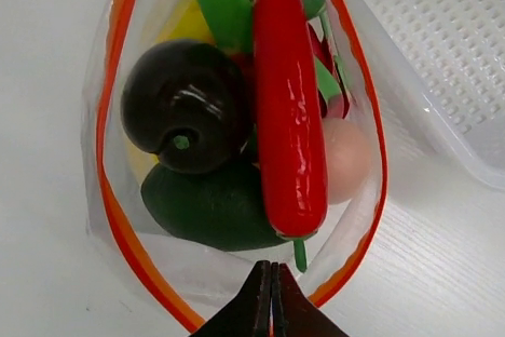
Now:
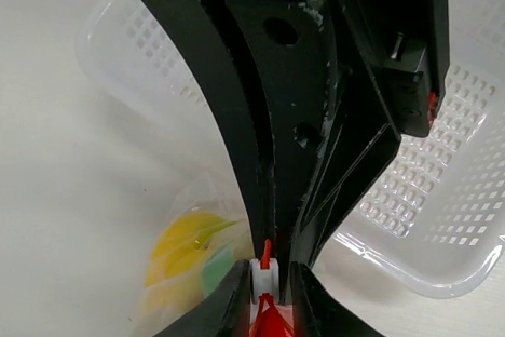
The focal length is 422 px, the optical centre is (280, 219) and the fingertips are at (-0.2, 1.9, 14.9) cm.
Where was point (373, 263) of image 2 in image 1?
[434, 125]
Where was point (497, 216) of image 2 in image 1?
out of view
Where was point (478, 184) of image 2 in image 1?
out of view
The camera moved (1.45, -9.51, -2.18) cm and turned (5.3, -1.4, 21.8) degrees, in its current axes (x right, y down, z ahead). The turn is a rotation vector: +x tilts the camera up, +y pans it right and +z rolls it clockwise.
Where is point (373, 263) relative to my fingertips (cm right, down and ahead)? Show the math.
In image 1: (434, 125)
Lens distortion: small
With the camera's turn undone = (434, 125) rotated by (-5.3, 1.4, -21.8) degrees = (404, 112)
Parallax in y = 112 - 263 = -151 px
Pixels from centre = 112 - 219 = -107 px
Depth = (focal length × move down - pixels from centre × move ahead) / parallax = (422 × (-9.51) - (-107) × (-2.18)) / (-151) = (-4013.22 - 233.26) / (-151) = -4246.48 / (-151) = 28.1 cm
Right of the camera = (x - centre x) × depth / focal length = (373 - 280) × 28.1 / 422 = 6.2 cm
Down from the camera = (y - centre y) × depth / focal length = (263 - 219) × 28.1 / 422 = 2.9 cm
Offset = (right, down, depth) - fingertips = (6.2, 2.9, 28.1) - (-0.2, 1.9, 14.9) = (6.4, 1.0, 13.2) cm
Would closing now pinch that exact spot? no
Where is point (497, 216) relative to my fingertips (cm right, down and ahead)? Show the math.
In image 1: out of view, so can't triangulate
Depth by eye ≈ 28.5 cm
Right of the camera = (x - centre x) × depth / focal length = (497 - 280) × 28.5 / 422 = 14.7 cm
Down from the camera = (y - centre y) × depth / focal length = (216 - 219) × 28.5 / 422 = -0.2 cm
Offset = (right, down, depth) - fingertips = (14.7, -0.2, 28.5) - (-0.2, 1.9, 14.9) = (14.9, -2.1, 13.6) cm
Would closing now pinch that exact spot? no
